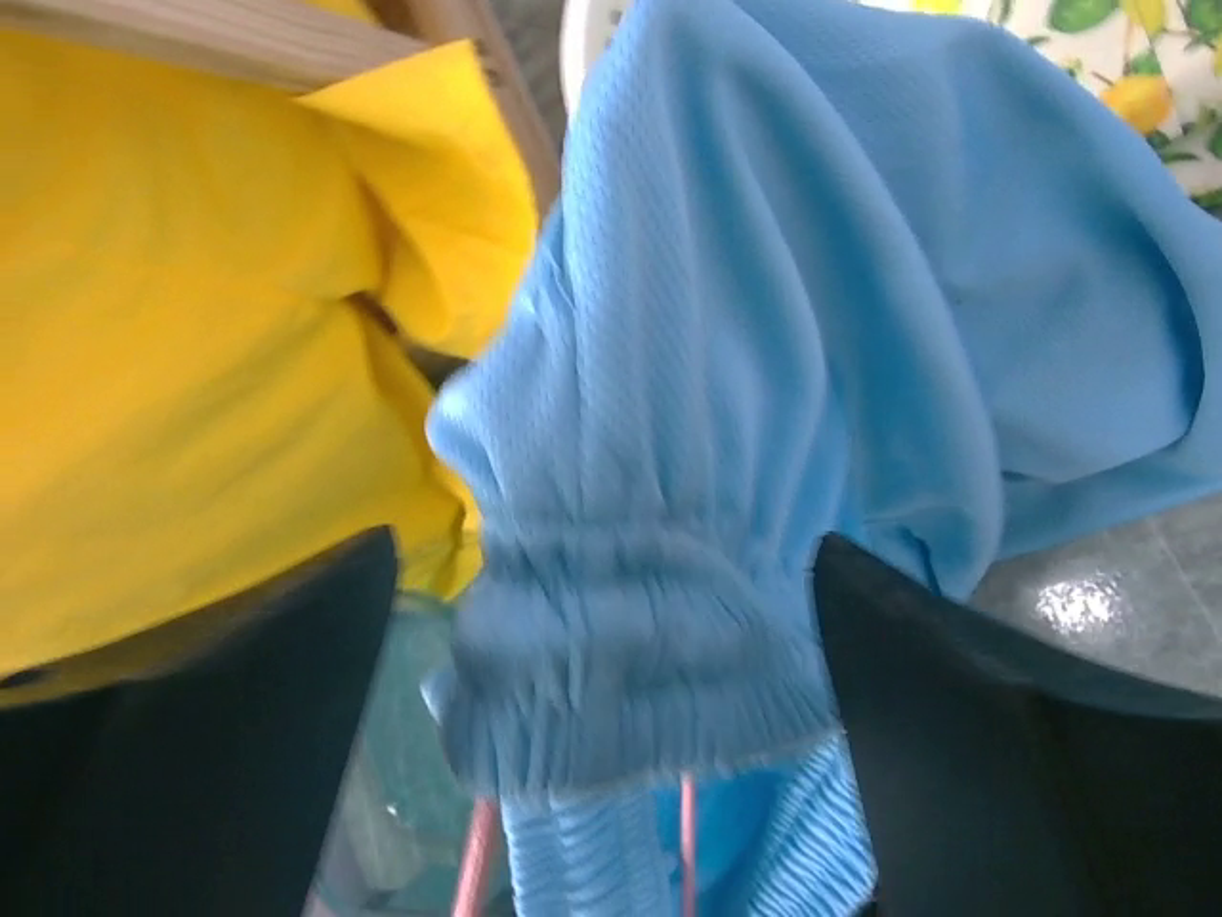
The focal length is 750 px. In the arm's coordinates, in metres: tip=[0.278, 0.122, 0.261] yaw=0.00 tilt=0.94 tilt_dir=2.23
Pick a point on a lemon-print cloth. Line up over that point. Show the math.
Lemon-print cloth: at (1148, 56)
Where the gripper would land: (598, 546)
Offset right in the picture ~ 0.054 m
Offset up in the picture ~ 0.133 m
Picture right, in the arm's axes = (cos(yaw), sin(yaw)) = (cos(0.00), sin(0.00)) = (1.000, 0.000)
Picture up, in the arm's axes = (-sin(yaw), cos(yaw)) = (0.000, 1.000)
Move = offset right * picture right + offset up * picture up = 0.054 * (1.000, 0.000) + 0.133 * (0.000, 1.000) = (0.054, 0.133) m
Target = tip + move = (0.278, 0.122) + (0.054, 0.133) = (0.332, 0.255) m
Distance to move = sqrt(0.054**2 + 0.133**2) = 0.144 m
Already lined up (within 0.02 m)? 0.144 >= 0.02, so no
